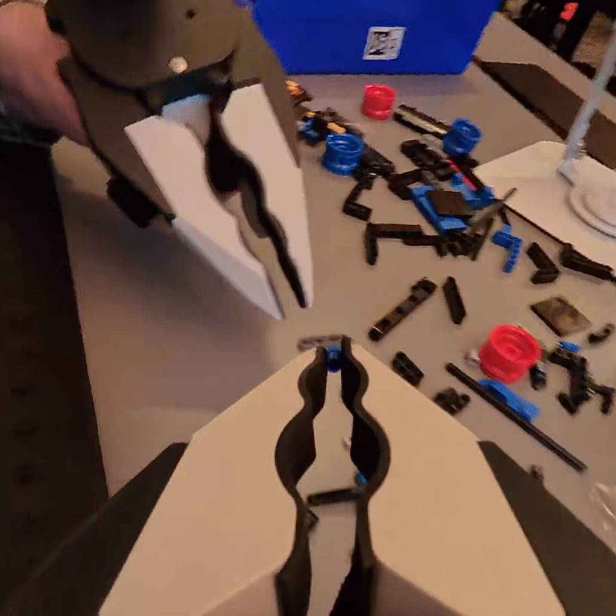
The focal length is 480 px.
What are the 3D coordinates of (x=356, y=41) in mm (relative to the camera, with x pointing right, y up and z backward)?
(54, 260, -553)

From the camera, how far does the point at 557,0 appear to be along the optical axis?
2423mm

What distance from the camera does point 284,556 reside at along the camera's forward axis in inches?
2.60

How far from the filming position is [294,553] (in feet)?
0.219

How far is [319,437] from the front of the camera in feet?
0.775

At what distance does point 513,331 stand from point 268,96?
186mm

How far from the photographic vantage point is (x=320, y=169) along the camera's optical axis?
1.407 ft

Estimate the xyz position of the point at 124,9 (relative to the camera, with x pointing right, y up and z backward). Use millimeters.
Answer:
(-73, 116, -228)

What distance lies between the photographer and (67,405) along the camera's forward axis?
216mm

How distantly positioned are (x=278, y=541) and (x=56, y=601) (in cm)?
3.1

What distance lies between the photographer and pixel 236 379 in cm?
25.7

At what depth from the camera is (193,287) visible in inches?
11.96

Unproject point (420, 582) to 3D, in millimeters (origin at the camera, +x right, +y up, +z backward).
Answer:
(16, -39, -61)

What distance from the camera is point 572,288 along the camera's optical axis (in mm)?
361
